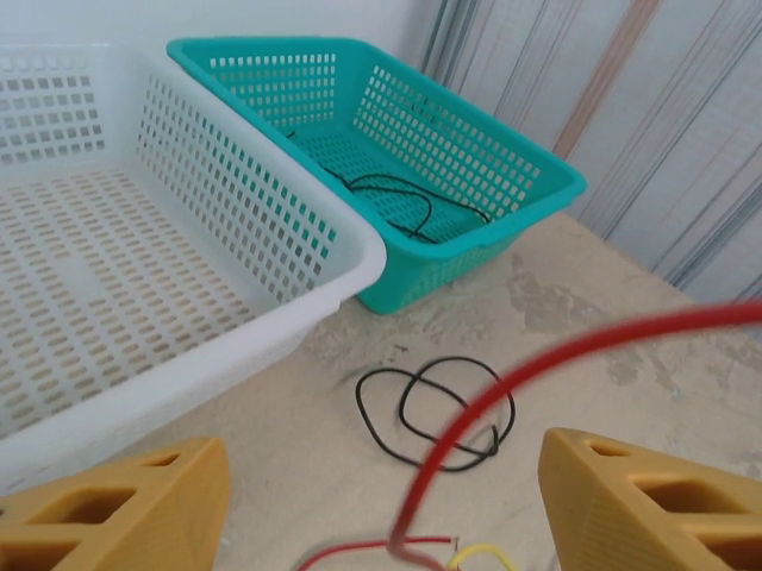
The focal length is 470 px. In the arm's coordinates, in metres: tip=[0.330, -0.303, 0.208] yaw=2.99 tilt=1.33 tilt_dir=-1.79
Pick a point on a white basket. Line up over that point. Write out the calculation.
White basket: at (173, 255)
Where the gripper would land: below the image
Error right in the image ≈ -0.125 m
Error up in the image ≈ 0.246 m
Image right, in the arm's axes = (cos(yaw), sin(yaw)) = (cos(2.99), sin(2.99)) = (-0.989, 0.151)
Image up, in the arm's axes = (-sin(yaw), cos(yaw)) = (-0.151, -0.989)
Move = error right × image right + error up × image up = -0.125 × (-0.989, 0.151) + 0.246 × (-0.151, -0.989) = (0.086, -0.262) m
Goal = tip + move = (0.330, -0.303) + (0.086, -0.262) = (0.416, -0.565) m
Distance to move = √(0.086² + (-0.262)²) = 0.276 m
Lined up already (within 0.02 m)? 0.276 ≥ 0.02, so no
